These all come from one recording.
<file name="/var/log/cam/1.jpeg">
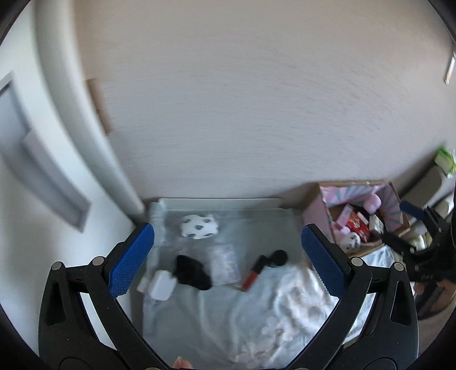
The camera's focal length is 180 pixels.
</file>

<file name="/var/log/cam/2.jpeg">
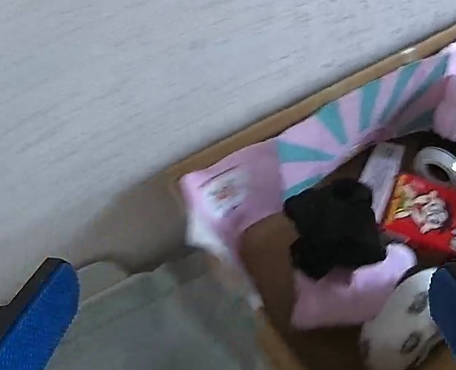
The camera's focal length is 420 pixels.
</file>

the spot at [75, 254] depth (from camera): 23.9 centimeters
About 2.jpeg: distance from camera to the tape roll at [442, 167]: 28.5 centimeters
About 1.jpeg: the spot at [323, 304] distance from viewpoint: 30.2 centimeters
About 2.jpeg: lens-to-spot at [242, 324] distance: 30.6 centimeters
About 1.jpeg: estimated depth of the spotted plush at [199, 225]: 37.4 centimeters
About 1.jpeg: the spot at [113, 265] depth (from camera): 6.2 centimeters
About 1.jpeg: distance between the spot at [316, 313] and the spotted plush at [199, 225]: 36.2 centimeters
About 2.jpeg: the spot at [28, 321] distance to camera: 7.9 centimeters
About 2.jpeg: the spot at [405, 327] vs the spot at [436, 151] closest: The spot at [405, 327]
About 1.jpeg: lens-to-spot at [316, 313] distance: 29.1 centimeters
